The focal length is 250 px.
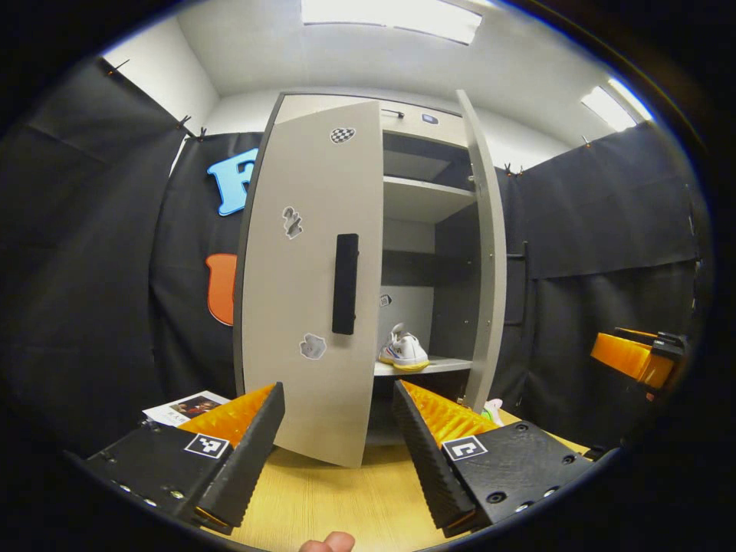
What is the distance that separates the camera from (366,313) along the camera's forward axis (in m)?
0.35

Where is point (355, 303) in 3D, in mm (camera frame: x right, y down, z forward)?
(-18, 44, 350)

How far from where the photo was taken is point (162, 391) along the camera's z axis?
63.9 cm

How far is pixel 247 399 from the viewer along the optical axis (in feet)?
0.36

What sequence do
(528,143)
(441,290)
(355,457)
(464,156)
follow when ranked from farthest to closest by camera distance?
1. (528,143)
2. (441,290)
3. (464,156)
4. (355,457)

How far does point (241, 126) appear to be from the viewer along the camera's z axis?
0.92 meters

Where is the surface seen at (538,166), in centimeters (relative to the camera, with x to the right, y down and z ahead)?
(110.1, -78.2, 112.5)

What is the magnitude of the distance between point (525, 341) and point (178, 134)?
2.17 metres

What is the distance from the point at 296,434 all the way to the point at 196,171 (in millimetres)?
1210

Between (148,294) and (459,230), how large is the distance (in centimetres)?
109.9

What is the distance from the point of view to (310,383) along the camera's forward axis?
0.36 m

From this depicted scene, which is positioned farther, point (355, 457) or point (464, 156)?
point (464, 156)

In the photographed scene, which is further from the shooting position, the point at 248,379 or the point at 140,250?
the point at 140,250

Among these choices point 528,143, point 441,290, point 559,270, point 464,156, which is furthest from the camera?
point 528,143

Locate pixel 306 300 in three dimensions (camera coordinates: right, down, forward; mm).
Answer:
(-95, 44, 369)

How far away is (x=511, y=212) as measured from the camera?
1208 millimetres

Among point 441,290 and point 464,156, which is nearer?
point 464,156

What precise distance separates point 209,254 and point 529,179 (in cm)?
182.6

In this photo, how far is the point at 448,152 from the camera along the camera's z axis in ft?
1.83

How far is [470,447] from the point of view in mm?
63

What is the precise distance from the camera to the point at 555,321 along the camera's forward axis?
1.04m

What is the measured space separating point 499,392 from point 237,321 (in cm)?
140.6

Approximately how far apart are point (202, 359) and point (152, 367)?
9.37 inches
